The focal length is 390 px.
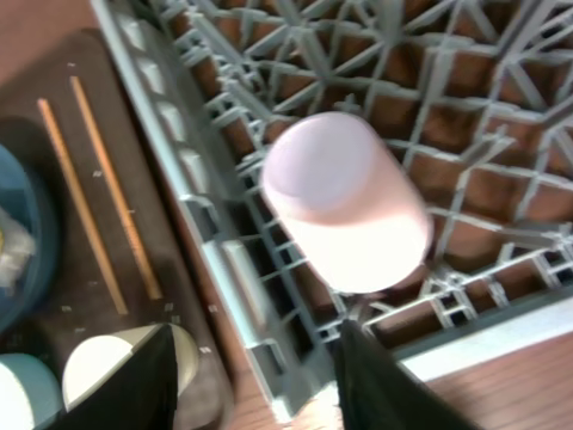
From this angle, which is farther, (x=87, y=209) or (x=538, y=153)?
(x=87, y=209)

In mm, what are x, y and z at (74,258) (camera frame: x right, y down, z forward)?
(-211, 44, 367)

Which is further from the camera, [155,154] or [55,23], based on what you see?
[55,23]

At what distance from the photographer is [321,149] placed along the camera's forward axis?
182 mm

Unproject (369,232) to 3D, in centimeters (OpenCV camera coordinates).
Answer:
(3.6, 0.8, 17.4)

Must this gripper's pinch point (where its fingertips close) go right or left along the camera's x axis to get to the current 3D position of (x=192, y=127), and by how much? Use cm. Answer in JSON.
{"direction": "left", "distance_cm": 6.0}

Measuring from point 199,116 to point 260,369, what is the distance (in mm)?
195

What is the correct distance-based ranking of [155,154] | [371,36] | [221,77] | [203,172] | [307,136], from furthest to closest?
1. [155,154]
2. [221,77]
3. [371,36]
4. [203,172]
5. [307,136]

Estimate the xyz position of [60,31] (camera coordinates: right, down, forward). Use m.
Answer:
(-0.238, -0.193, 0.383)

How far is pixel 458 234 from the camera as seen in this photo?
0.916 ft

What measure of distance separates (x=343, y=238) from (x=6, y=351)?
0.414 meters

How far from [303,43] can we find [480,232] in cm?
17.2

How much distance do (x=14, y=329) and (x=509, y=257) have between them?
18.13 inches

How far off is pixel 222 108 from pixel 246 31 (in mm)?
65

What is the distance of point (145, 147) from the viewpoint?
0.349 m

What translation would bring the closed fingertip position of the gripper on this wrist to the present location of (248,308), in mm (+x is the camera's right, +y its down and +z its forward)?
(-13, 20, 130)

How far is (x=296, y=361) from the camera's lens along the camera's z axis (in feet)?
0.821

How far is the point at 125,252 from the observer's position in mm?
351

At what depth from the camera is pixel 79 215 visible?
0.367 m

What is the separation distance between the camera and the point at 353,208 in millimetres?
173

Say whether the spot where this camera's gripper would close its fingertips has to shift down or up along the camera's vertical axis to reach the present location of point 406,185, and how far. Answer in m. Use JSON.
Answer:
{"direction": "up", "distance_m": 0.049}

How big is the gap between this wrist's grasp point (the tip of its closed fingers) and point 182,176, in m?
0.158

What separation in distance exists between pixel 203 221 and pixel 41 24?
1.101 feet

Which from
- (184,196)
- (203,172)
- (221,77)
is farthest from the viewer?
(221,77)

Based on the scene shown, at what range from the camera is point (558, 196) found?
265 millimetres

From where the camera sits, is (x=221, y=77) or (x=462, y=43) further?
(x=221, y=77)

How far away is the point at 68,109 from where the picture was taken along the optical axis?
0.373m
